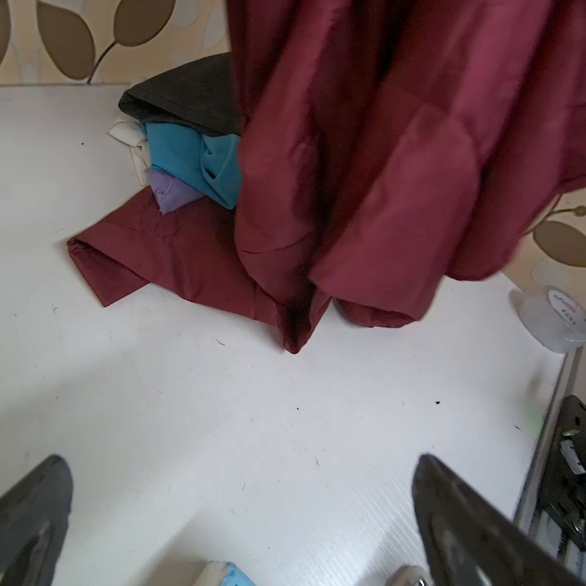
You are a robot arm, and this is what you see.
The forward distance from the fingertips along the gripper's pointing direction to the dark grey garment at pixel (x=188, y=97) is 434 mm.
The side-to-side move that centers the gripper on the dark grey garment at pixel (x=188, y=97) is 66 mm left.
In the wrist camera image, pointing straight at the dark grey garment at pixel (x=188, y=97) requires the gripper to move up.
